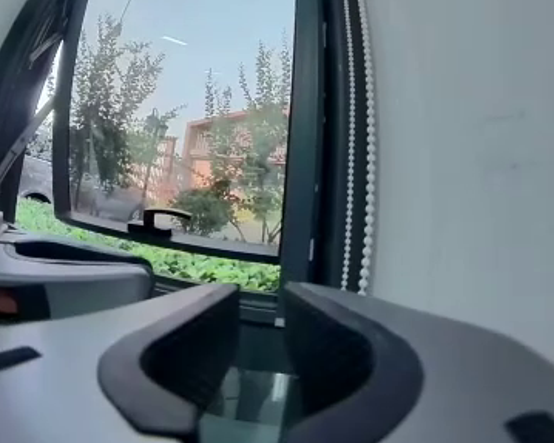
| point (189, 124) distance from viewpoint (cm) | 44.8 |
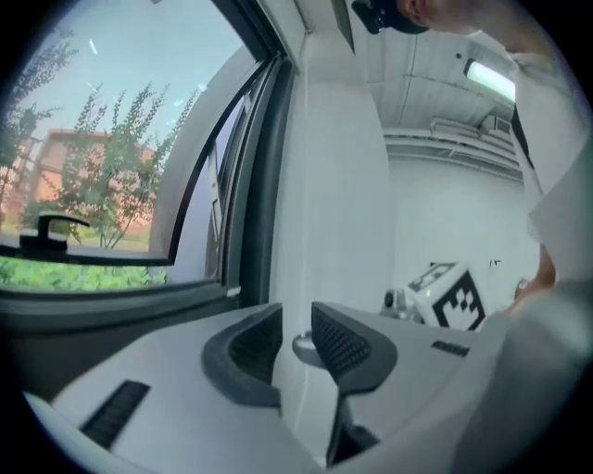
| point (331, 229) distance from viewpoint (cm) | 25.2 |
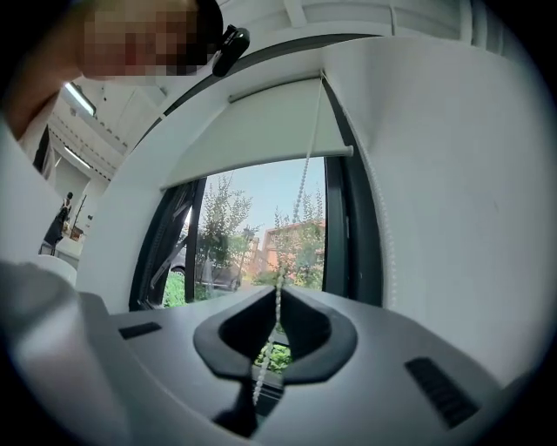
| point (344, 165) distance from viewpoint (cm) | 27.9 |
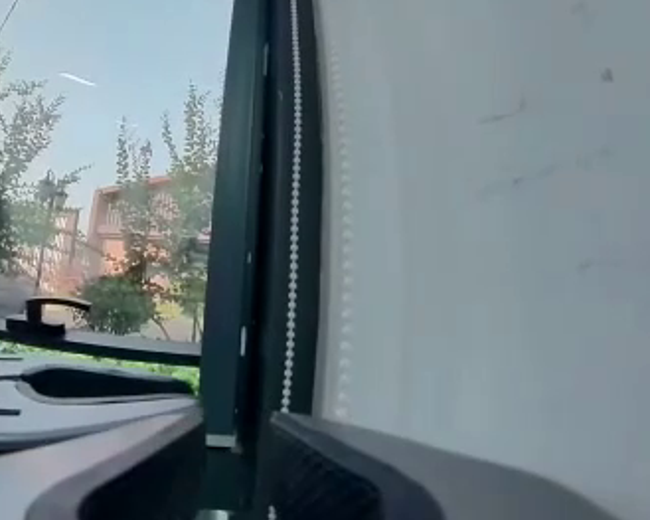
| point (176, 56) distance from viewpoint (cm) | 38.4 |
